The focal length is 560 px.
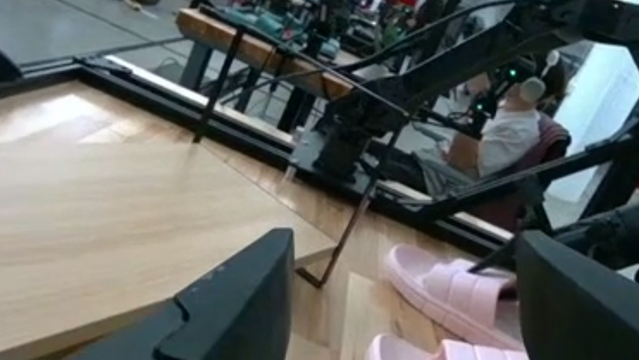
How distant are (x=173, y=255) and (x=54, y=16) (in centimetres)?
388.6

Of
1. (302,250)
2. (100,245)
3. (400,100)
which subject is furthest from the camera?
(400,100)

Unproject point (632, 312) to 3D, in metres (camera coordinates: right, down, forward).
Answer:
(0.040, 0.017, 0.068)

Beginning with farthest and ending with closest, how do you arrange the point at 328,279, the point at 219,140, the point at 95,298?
the point at 219,140, the point at 328,279, the point at 95,298

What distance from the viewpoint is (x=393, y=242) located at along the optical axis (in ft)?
2.280

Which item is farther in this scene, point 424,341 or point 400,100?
point 400,100

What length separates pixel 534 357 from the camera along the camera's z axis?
0.303 ft

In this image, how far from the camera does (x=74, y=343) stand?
0.298 m

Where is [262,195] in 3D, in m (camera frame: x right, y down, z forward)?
(-0.053, 0.015, 0.544)

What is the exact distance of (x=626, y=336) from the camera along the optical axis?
6.5cm

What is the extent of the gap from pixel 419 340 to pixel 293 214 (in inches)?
6.36

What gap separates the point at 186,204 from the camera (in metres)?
0.467

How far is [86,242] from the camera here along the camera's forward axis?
36.5 centimetres

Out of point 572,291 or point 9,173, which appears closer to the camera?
point 572,291

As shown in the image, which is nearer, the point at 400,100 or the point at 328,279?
the point at 328,279

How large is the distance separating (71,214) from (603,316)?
0.377 meters

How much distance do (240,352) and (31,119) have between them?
60.0 centimetres

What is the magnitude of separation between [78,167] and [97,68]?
381 mm

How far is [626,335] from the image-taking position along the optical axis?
0.065 metres

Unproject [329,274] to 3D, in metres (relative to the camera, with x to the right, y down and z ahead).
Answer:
(0.011, 0.089, 0.533)

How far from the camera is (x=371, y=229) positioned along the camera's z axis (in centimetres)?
70.2

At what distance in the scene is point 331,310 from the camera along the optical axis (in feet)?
1.605

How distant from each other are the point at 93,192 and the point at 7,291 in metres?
0.134
